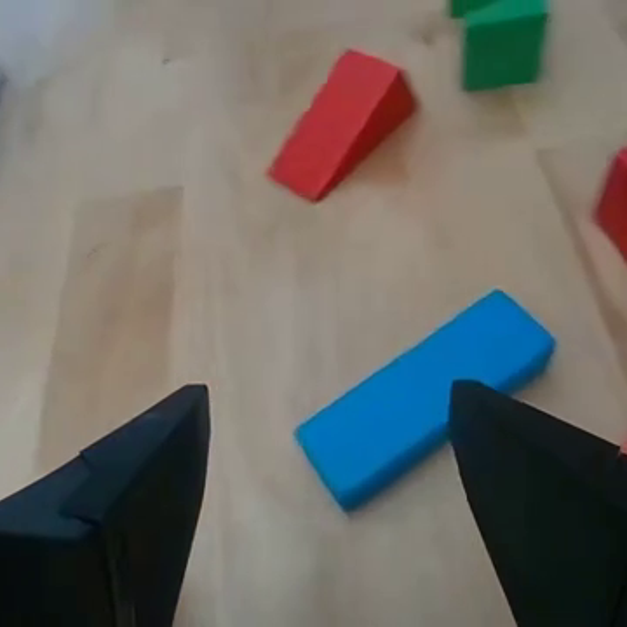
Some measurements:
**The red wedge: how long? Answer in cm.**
6.0 cm.

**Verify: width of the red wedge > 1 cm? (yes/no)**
Yes.

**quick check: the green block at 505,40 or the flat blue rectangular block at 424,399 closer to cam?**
The flat blue rectangular block.

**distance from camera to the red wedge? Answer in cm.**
21.8 cm.

